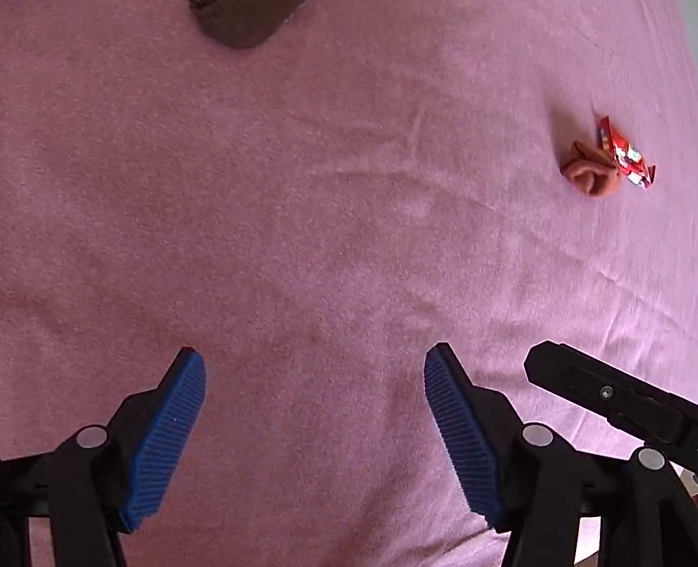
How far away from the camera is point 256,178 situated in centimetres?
22.5

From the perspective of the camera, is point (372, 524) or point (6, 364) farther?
point (372, 524)

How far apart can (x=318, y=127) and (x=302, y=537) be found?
0.26 metres

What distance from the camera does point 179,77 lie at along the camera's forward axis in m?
0.20

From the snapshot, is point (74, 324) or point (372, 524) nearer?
point (74, 324)

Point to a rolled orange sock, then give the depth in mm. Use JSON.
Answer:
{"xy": [591, 171], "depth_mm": 305}

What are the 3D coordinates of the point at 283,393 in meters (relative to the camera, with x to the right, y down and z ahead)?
(-0.037, 0.063, 0.233)

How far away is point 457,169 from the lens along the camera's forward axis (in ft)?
0.93

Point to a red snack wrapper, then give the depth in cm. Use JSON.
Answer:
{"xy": [629, 153], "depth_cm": 36.8}

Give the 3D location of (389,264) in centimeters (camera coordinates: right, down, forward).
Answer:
(2.5, -1.2, 26.1)

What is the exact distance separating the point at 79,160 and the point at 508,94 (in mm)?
319

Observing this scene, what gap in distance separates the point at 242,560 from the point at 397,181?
0.26 m

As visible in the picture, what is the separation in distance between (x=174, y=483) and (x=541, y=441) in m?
0.20

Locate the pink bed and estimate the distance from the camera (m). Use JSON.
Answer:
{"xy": [244, 216], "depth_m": 0.223}

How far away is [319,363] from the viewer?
0.795 ft

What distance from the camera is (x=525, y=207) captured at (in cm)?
31.4

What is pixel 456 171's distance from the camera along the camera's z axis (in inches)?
11.12

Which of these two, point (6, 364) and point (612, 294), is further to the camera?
point (612, 294)

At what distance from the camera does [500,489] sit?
2.74 inches

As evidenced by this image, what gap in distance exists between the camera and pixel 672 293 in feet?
1.50
